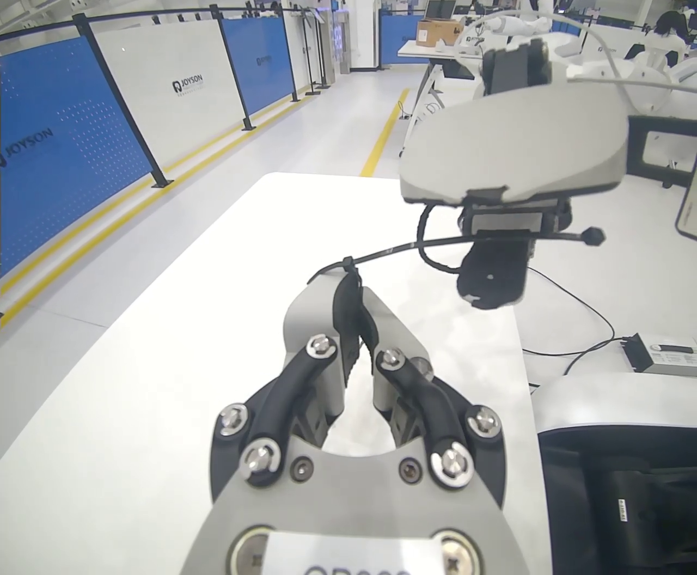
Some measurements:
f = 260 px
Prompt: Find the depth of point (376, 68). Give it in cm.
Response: 520 centimetres

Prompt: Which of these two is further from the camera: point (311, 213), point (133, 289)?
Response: Point (133, 289)

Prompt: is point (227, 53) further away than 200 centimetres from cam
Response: Yes

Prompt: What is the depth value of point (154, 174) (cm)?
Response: 202 centimetres

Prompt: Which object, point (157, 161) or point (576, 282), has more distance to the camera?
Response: Point (157, 161)

